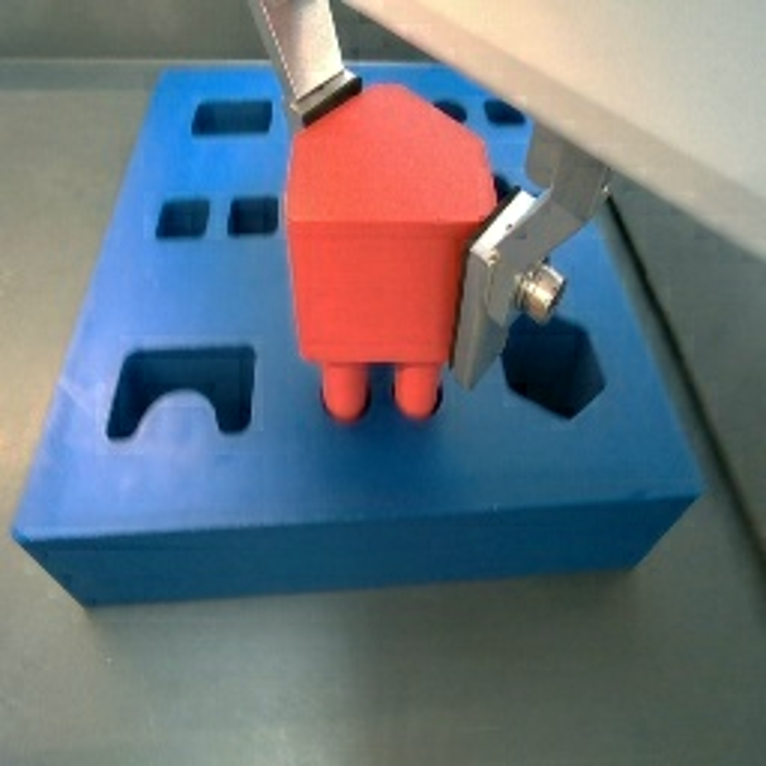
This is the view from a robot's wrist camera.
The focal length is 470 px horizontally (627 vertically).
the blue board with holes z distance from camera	15.9 centimeters
